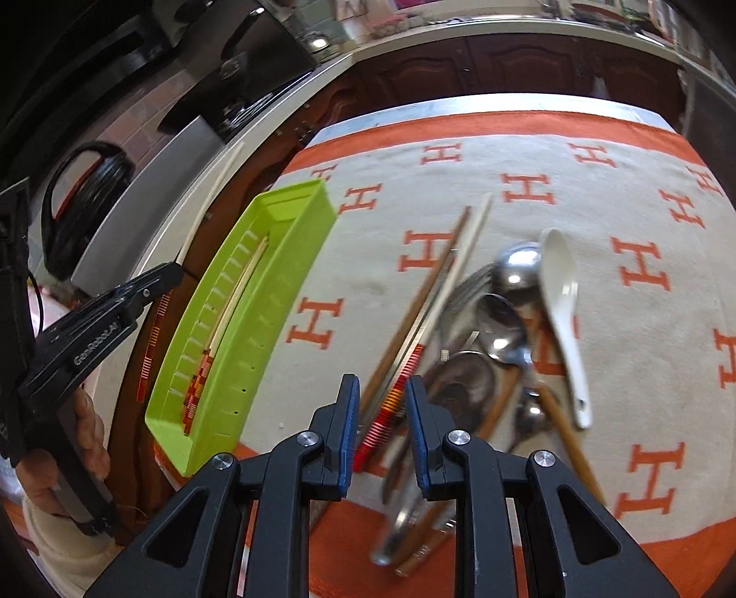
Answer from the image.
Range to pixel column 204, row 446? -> ~16.9 centimetres
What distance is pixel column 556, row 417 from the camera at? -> ~11.7 centimetres
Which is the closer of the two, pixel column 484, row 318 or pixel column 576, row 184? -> pixel column 484, row 318
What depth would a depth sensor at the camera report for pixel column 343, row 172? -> ~33.5 centimetres
